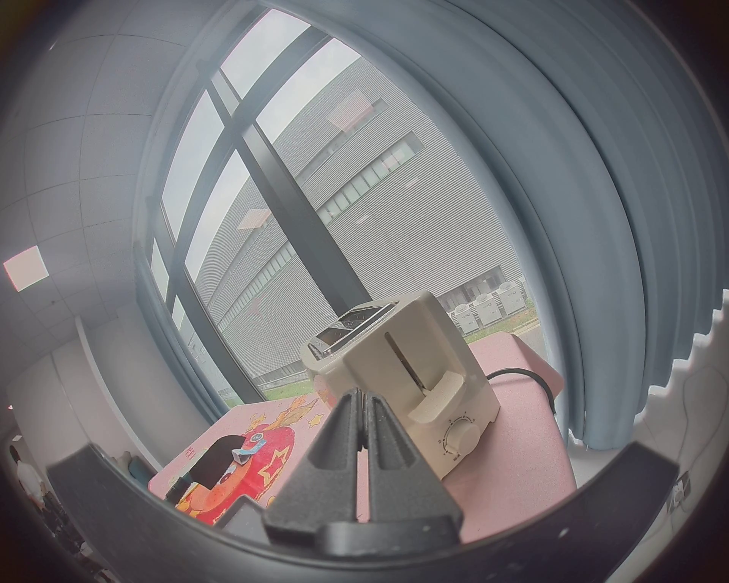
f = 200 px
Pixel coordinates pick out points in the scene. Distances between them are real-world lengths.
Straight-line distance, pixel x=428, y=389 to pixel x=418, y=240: 0.49m.
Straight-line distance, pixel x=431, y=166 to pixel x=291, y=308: 0.81m.
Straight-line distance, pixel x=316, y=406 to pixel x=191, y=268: 1.61m.
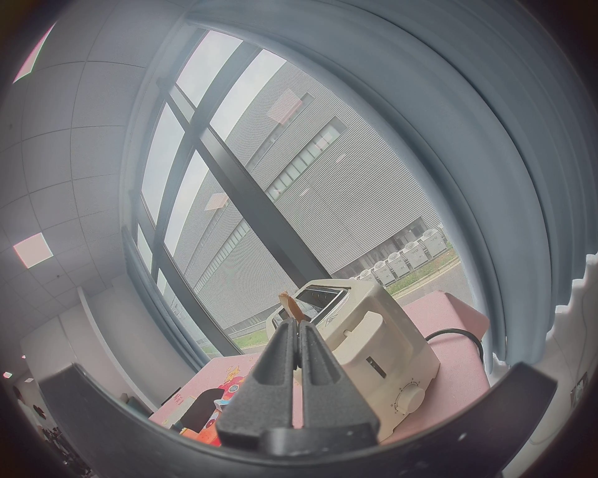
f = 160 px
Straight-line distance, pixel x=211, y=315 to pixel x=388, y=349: 1.78m.
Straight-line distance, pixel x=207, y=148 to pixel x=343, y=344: 0.92m.
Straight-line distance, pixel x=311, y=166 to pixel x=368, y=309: 0.53m.
